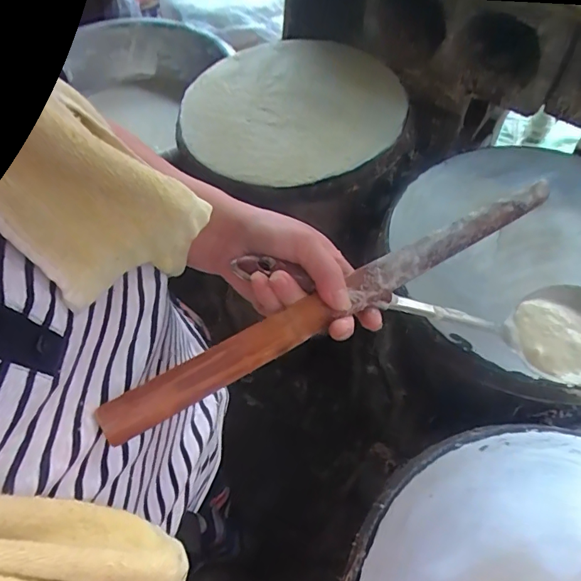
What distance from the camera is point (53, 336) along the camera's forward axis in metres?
0.24

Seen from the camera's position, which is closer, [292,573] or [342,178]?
[342,178]

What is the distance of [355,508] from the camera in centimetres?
123.5

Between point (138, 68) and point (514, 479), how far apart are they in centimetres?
127.9

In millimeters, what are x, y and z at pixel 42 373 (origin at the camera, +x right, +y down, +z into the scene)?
(-120, 40, 229)

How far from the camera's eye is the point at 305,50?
92.1cm

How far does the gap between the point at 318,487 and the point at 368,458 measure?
16.0cm

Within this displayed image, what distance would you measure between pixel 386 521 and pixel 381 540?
18 mm

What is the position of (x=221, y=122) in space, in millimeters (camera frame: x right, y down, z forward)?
(-113, -275, 774)

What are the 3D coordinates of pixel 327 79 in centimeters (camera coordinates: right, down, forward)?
(6.5, -37.3, 83.7)

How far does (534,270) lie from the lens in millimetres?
616

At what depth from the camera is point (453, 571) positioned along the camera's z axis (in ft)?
1.40

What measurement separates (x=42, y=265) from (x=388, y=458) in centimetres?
87.7

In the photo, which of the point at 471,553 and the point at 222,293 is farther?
the point at 222,293

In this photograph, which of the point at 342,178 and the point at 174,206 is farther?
the point at 342,178

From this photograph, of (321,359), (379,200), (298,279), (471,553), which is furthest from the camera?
(321,359)

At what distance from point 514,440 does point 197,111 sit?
0.67 meters

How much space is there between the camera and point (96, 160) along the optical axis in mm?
223

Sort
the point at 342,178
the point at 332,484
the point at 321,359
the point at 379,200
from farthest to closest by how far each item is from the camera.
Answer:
1. the point at 332,484
2. the point at 321,359
3. the point at 379,200
4. the point at 342,178

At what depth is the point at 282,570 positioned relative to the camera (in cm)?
118.8

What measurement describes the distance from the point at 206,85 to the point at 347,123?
263 millimetres

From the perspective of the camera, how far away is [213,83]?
83.1 centimetres

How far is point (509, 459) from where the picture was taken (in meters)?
0.48
